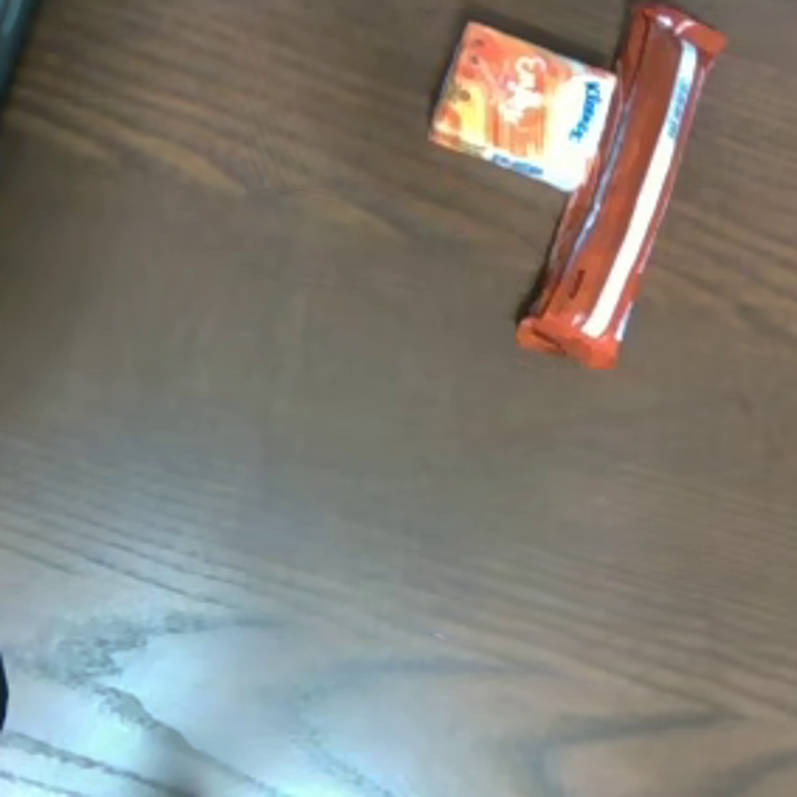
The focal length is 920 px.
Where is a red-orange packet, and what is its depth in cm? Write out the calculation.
Position in the image: (573, 325)
Edge pixels: (564, 354), (680, 13)
Size in the image = sqrt((680 - 564)**2 + (354 - 13)**2) = 360 px
Physical size ~ 17.6 cm
Distance from the camera = focal length * physical size / size in the image = 920 * 17.6 / 360 = 45.0 cm
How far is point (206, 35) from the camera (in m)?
0.430
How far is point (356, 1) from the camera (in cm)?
44.0
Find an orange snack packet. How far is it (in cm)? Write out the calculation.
Position in the image: (522, 99)
Edge pixels: (446, 78), (601, 136)
Size in the image = sqrt((601 - 446)**2 + (136 - 78)**2) = 165 px
Physical size ~ 7.6 cm
Distance from the camera = focal length * physical size / size in the image = 920 * 7.6 / 165 = 42.4 cm
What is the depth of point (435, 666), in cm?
42.2
